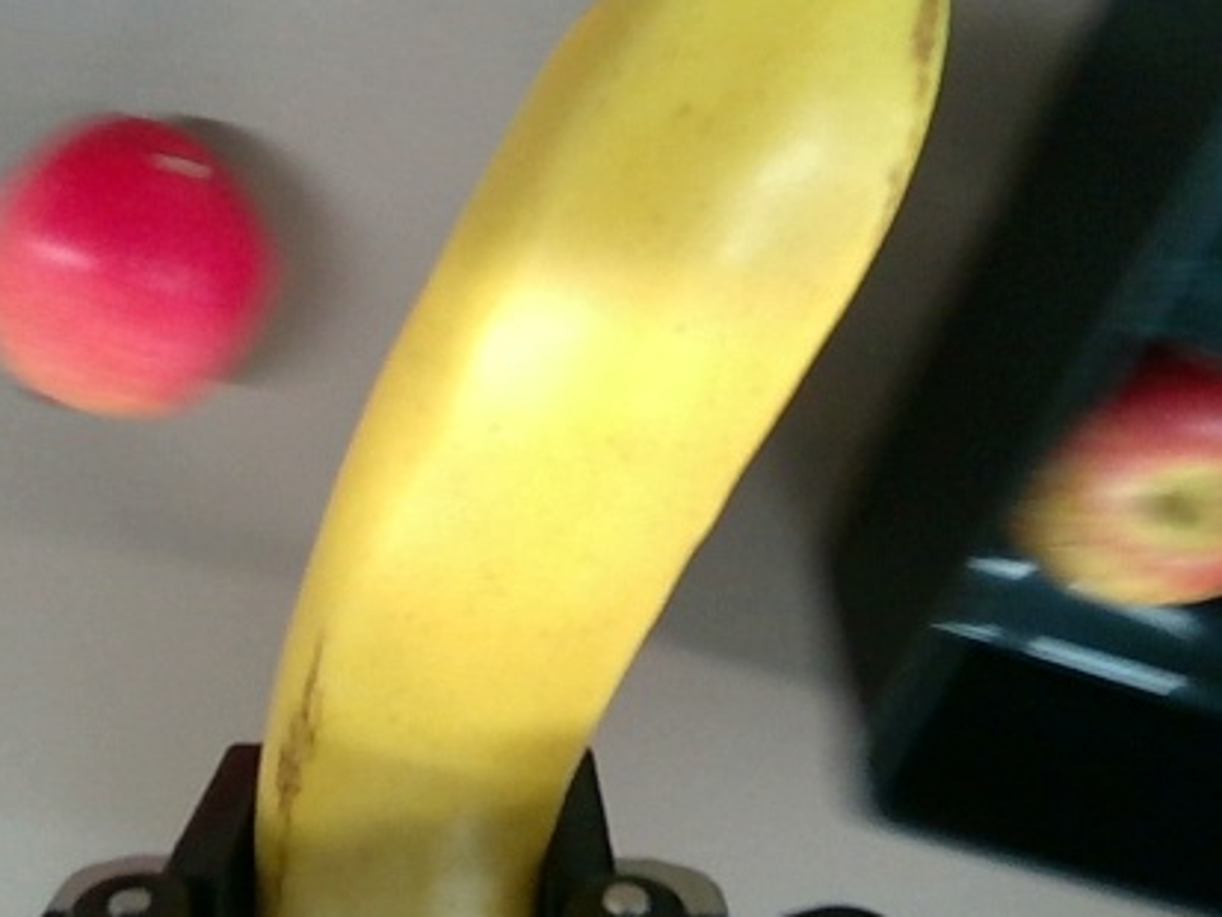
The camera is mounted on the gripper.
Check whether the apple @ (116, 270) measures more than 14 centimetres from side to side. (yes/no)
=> no
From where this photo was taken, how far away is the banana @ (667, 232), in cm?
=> about 9.7 centimetres
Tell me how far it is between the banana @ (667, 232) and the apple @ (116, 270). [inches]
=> about 8.5 inches
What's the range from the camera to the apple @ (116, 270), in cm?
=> about 28.4 centimetres
